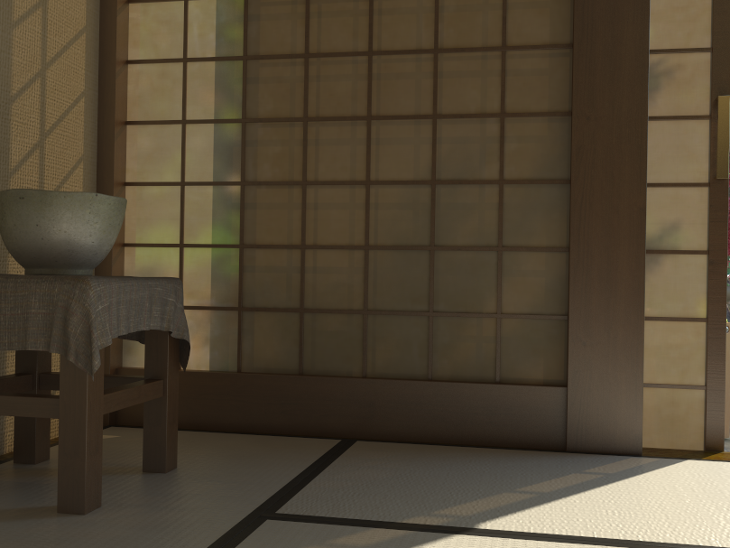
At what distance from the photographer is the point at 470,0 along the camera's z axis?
3018mm

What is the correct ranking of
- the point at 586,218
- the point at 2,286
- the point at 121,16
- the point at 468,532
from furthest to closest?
1. the point at 121,16
2. the point at 586,218
3. the point at 2,286
4. the point at 468,532

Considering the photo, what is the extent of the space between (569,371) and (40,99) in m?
2.11

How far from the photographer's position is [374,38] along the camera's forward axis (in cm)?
310

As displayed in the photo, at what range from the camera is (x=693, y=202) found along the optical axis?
9.66ft

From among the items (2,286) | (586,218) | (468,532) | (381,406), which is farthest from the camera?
(381,406)

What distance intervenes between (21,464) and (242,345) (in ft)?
3.10

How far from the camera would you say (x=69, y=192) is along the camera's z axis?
2148 millimetres

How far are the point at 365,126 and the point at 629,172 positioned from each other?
100 centimetres

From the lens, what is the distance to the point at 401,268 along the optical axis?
3063 mm

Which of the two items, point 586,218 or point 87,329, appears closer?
point 87,329

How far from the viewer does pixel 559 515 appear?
6.71ft

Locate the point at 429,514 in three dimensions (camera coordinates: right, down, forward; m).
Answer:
(0.17, 0.61, 2.04)

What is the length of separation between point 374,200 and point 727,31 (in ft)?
4.73

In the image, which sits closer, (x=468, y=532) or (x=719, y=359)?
(x=468, y=532)

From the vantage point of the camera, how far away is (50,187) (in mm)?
2936

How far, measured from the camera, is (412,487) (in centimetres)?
231

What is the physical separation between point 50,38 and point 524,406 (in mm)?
2178

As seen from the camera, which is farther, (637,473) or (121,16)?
(121,16)

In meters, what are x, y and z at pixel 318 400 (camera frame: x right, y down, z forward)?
(-0.18, 0.49, 3.08)

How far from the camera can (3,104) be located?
2.68 meters

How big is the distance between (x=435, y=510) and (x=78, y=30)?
2256mm

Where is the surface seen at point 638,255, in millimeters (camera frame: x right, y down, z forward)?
(961, -67, 2789)
